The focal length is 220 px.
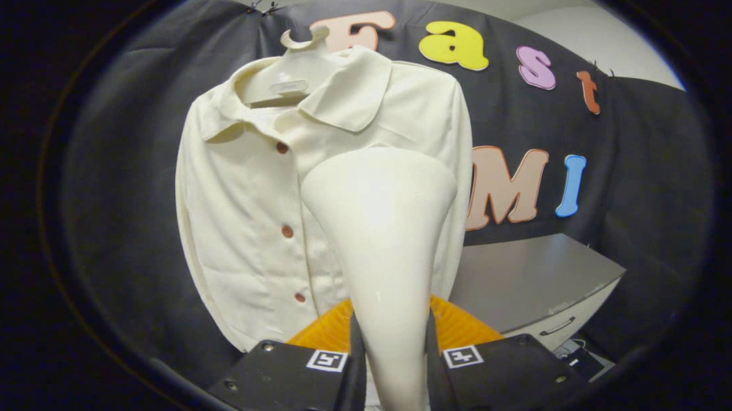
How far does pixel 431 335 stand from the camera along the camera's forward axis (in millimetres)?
80

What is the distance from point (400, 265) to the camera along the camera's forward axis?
0.100 metres

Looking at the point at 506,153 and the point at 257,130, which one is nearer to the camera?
the point at 257,130

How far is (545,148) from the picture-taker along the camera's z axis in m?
0.521

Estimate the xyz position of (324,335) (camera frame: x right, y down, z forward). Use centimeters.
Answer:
(-2.3, 7.2, 8.6)

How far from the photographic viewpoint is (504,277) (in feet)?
1.212

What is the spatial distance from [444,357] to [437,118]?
0.239 m

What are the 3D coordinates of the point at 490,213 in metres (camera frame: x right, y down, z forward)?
(0.391, 0.031, 0.606)

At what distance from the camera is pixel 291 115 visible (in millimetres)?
204

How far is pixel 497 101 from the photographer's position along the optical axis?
19.55 inches

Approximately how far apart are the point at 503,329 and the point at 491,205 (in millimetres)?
472

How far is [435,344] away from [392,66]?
291 millimetres

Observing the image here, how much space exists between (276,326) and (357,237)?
0.284 m

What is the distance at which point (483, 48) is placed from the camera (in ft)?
1.431

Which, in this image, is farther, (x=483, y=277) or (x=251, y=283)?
(x=483, y=277)

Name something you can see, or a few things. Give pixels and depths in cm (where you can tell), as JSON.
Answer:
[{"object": "white garment steamer", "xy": [380, 235], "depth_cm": 10.3}, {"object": "pale hanger", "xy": [290, 78]}, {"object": "grey cabinet", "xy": [533, 284], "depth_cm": 31.9}, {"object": "cream button-up shirt", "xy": [249, 209], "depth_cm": 22.7}]

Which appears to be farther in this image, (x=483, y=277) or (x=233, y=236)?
(x=483, y=277)

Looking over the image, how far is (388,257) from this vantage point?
101 mm
